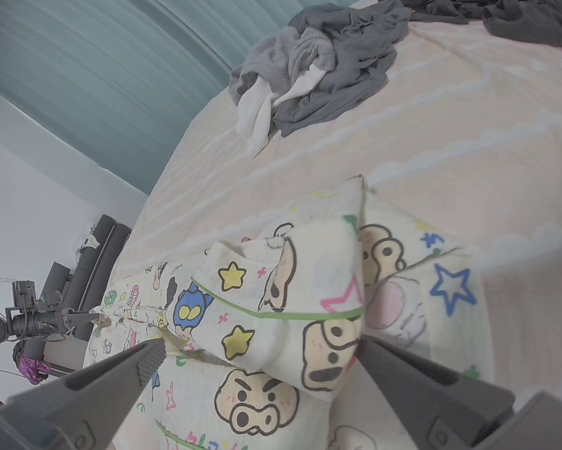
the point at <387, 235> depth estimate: 104 mm
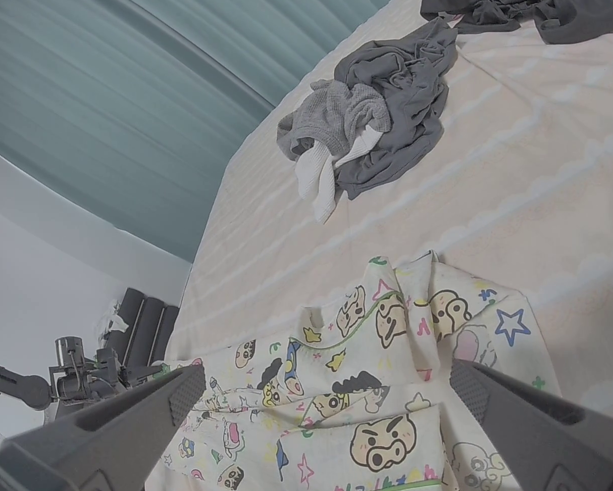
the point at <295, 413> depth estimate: 241 mm
